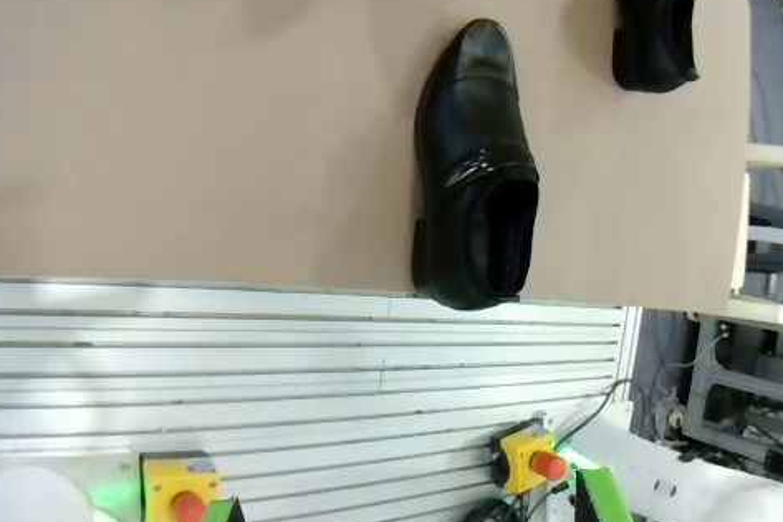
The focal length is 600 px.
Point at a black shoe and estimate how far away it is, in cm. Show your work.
Pixel: (475, 161)
Edge pixels: (420, 164), (533, 165)
Span in the image = √((533 − 420)² + (165 − 164)²) = 113 px
Actual span ≈ 9.8 cm
Depth = focal length × actual span / span in the image = 600 × 9.8 / 113 = 52.0 cm
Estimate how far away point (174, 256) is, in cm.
42.8
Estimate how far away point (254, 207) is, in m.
0.457
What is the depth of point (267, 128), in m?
0.449
